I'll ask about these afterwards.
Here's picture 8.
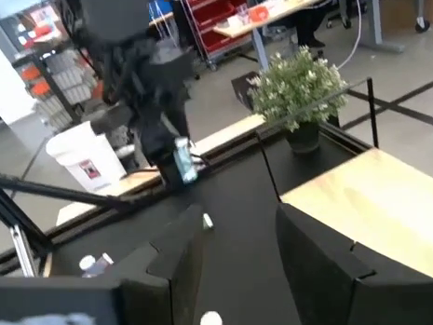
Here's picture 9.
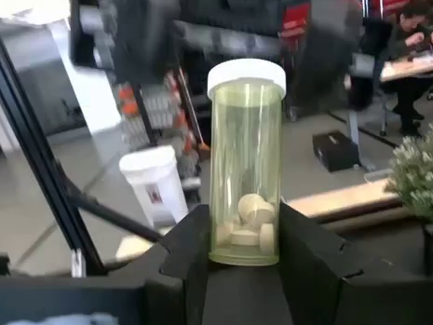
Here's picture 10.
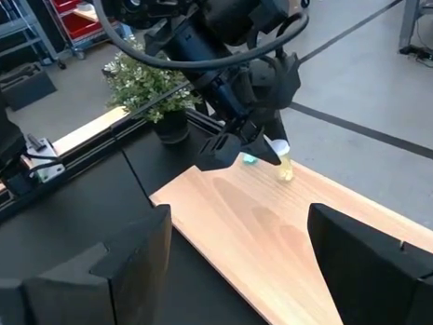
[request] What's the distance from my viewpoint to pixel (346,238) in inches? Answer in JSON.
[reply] {"estimate_in": 3.2}
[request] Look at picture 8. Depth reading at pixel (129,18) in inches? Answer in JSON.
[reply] {"estimate_in": 12.6}
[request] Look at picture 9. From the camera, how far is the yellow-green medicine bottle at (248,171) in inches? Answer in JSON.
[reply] {"estimate_in": 3.9}
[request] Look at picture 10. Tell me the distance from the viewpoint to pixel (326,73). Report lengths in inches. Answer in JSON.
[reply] {"estimate_in": 94.4}
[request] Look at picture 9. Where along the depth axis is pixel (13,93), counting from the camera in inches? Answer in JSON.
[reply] {"estimate_in": 19.4}
